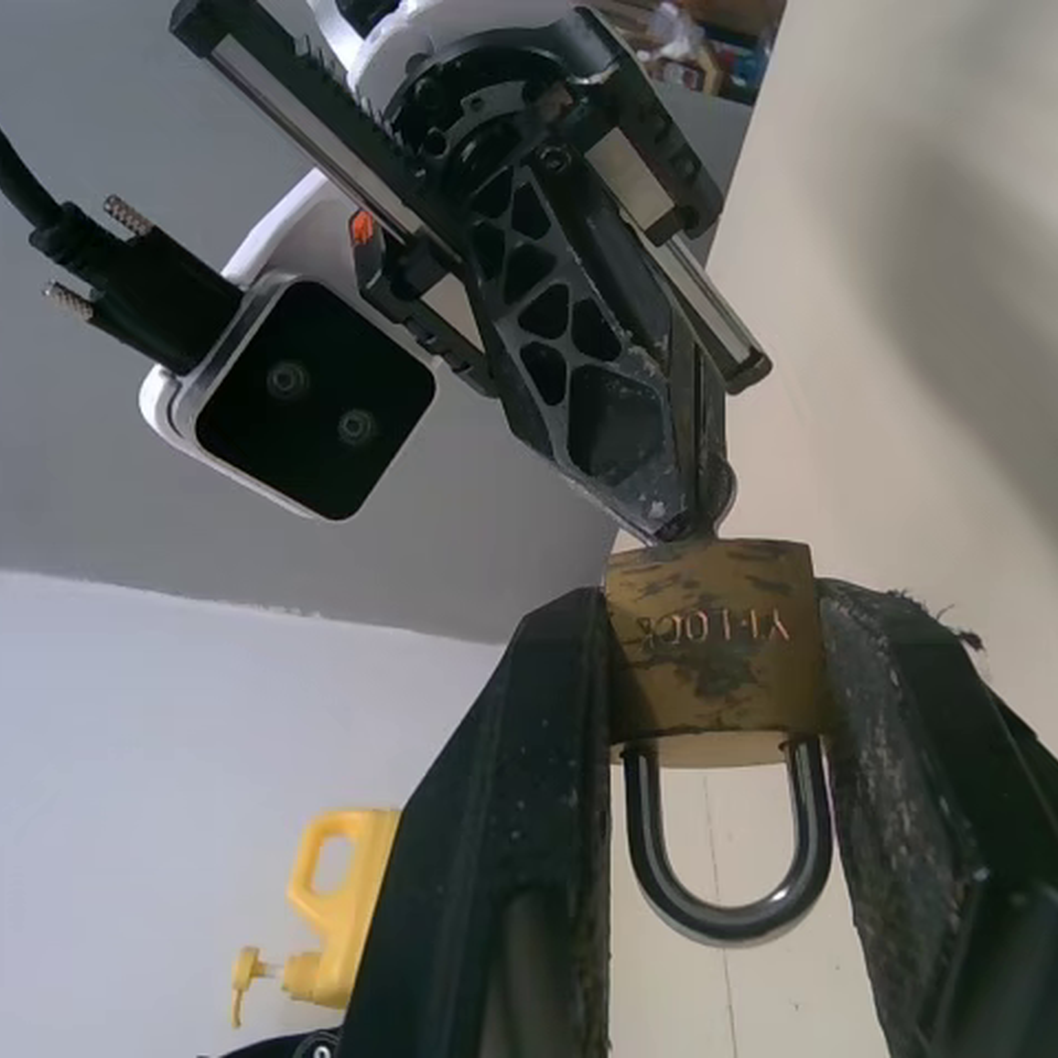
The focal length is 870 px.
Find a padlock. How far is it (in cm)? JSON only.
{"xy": [717, 673], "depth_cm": 8.8}
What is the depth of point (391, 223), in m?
0.141
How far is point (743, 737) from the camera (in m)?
0.089
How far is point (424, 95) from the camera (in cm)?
14.9
